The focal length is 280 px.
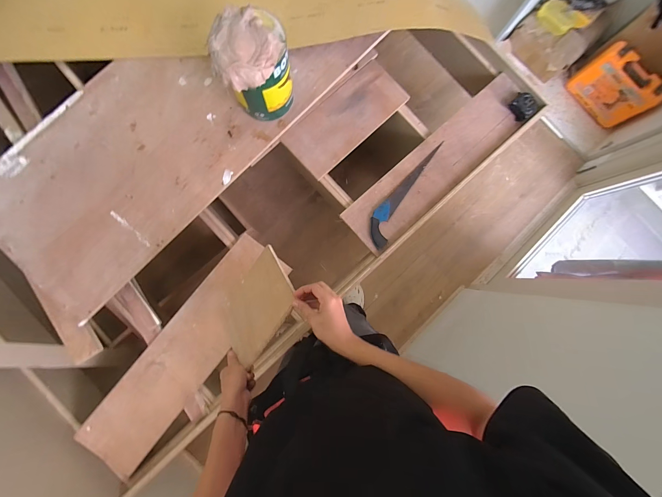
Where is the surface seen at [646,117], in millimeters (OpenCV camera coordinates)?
(1461, -606, 1319)

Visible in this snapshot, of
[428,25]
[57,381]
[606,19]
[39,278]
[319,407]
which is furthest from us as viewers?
[606,19]

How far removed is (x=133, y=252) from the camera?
0.798 meters

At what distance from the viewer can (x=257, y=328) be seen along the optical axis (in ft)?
1.967

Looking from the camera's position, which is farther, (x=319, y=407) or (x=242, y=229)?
(x=242, y=229)

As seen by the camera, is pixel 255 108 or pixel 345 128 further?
pixel 345 128

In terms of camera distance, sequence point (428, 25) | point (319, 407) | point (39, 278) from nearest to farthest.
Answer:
point (319, 407), point (39, 278), point (428, 25)

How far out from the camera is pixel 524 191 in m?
1.513

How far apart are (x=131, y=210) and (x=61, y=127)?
32.1cm

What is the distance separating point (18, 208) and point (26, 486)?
0.748 meters

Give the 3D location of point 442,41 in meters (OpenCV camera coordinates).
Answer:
(0.453, -0.843, 1.162)

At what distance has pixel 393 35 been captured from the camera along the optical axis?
148.6cm

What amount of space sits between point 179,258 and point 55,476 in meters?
0.784

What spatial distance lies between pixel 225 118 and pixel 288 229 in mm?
708

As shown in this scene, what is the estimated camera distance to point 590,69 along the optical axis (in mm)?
1414

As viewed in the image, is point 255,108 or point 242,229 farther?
point 242,229

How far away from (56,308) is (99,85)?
0.656 meters

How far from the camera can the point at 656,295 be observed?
790mm

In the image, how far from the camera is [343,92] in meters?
1.051

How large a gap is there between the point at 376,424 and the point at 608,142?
1.951m

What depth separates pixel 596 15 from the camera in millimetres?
1365

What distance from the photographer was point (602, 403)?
0.600m

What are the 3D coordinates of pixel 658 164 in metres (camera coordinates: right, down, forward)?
(1.294, -0.331, 1.125)
